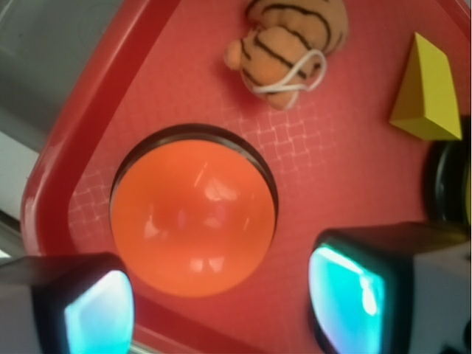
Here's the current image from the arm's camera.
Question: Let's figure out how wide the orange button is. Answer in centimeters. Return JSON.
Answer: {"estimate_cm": 6.8}

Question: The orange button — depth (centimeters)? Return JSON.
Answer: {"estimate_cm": 9.9}

